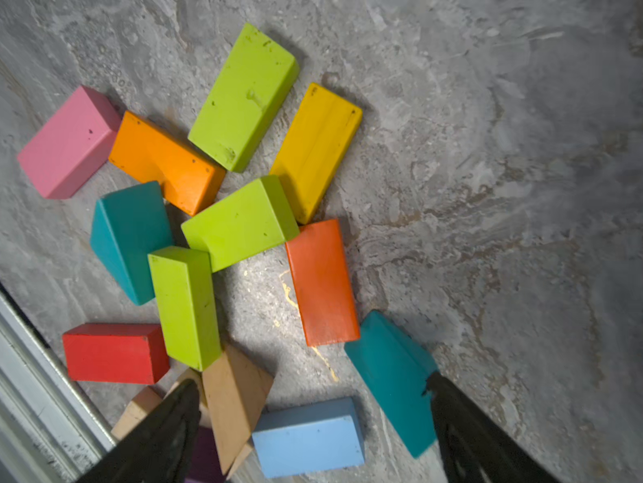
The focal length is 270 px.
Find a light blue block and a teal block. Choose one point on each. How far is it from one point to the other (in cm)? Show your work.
Light blue block: at (307, 436), depth: about 15.3 cm
Teal block: at (394, 380), depth: about 13.3 cm
Difference across the image: about 5.8 cm
Depth difference = 15.3 - 13.3 = 2.0 cm
Distance = sqrt(difference across the image^2 + depth difference^2) = sqrt(5.8^2 + 2.0^2) = 6.1 cm
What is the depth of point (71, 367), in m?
0.168
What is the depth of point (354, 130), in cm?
13.5
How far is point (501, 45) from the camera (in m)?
0.132
